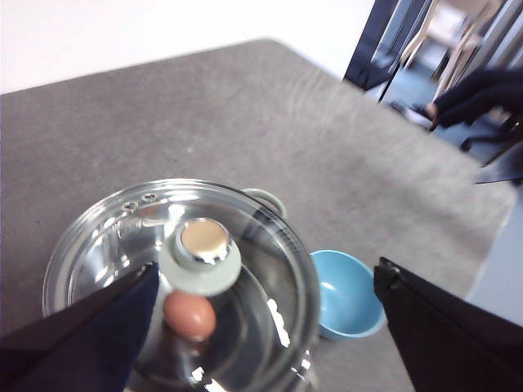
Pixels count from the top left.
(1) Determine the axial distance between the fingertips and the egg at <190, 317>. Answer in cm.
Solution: Around 19.2 centimetres forward.
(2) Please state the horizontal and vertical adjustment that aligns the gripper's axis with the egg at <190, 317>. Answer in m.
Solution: The sideways and vertical offset from the gripper's axis to the egg at <190, 317> is 0.077 metres to the left and 0.172 metres down.
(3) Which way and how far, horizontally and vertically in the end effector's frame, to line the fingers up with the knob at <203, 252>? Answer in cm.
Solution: Shift 5.2 centimetres to the left and 7.6 centimetres down.
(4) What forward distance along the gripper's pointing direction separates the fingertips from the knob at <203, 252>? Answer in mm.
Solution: Around 151 millimetres to go.
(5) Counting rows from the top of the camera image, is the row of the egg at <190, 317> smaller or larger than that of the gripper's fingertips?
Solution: The row number is larger for the egg at <190, 317>.
